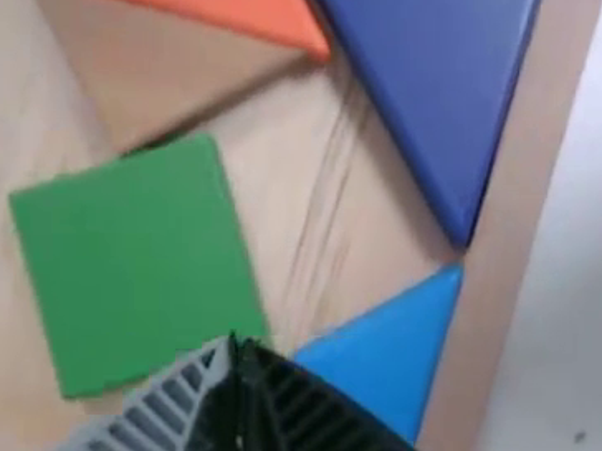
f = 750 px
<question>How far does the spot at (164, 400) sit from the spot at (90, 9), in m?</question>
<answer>Roughly 0.064 m in a straight line.</answer>
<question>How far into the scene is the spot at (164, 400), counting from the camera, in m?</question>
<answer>About 0.105 m from the camera.</answer>
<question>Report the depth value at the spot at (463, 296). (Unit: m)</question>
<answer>0.119 m or so.</answer>
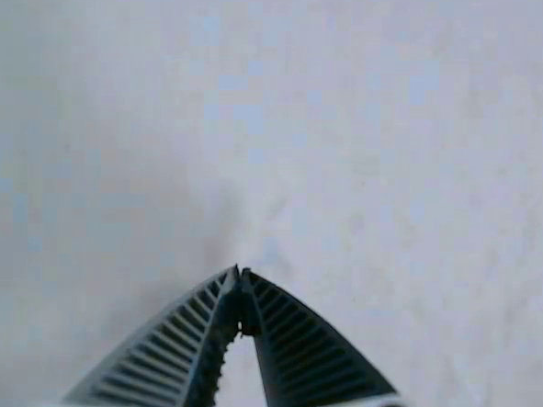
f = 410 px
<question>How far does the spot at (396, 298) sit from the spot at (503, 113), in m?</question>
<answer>Roughly 0.077 m in a straight line.</answer>
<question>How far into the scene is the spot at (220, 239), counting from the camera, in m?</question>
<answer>About 0.147 m from the camera.</answer>
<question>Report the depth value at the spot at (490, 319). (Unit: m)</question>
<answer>0.150 m or so.</answer>
